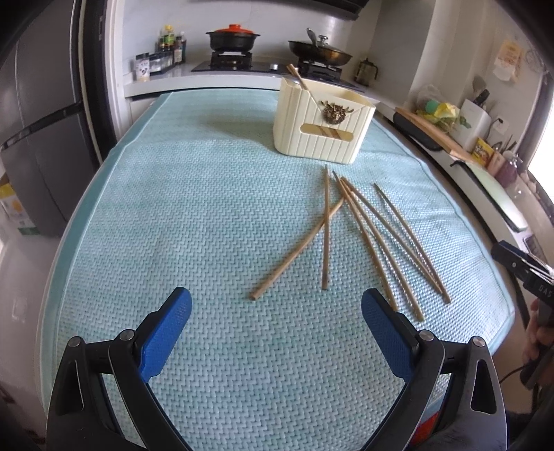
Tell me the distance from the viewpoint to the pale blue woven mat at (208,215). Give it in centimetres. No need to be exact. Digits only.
25
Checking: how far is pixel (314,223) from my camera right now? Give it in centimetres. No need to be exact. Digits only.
27
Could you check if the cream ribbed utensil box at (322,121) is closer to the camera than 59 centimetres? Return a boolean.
True
